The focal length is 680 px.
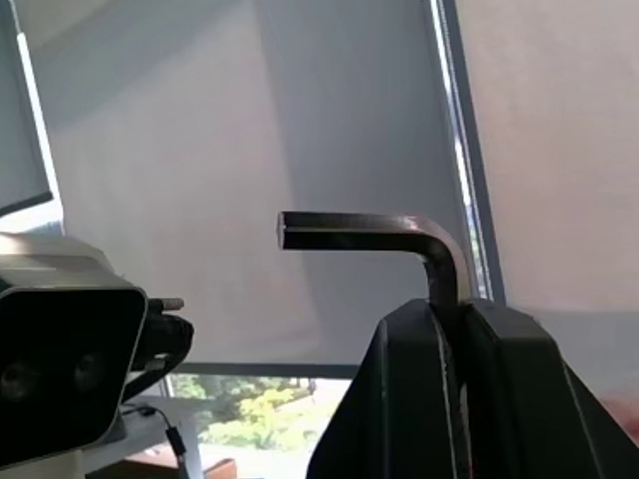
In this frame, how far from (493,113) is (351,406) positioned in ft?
2.813

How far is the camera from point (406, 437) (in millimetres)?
64

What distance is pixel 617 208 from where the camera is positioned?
0.774 metres

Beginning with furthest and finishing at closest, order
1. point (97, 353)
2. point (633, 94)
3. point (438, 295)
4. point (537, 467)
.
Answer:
point (633, 94)
point (97, 353)
point (438, 295)
point (537, 467)

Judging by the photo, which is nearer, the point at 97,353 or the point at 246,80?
the point at 97,353

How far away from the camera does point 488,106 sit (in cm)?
88.5

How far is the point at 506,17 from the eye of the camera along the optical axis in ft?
2.790

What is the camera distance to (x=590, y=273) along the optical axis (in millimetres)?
814

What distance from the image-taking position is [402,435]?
6.5cm

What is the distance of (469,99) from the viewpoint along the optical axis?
90.4 cm

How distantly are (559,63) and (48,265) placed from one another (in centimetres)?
78.1

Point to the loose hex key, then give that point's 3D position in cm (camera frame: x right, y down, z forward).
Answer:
(387, 236), at (1.0, 0.0, 9.8)

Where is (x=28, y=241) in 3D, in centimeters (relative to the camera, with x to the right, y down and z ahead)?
(-6.0, 0.1, 14.3)

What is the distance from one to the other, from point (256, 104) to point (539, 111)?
54.5 cm

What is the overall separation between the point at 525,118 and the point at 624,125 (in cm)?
12.7

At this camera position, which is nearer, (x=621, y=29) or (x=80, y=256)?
(x=80, y=256)

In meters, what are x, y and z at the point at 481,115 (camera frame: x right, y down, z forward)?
(0.214, -0.163, 0.892)

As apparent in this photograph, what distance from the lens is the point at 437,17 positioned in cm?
92.4
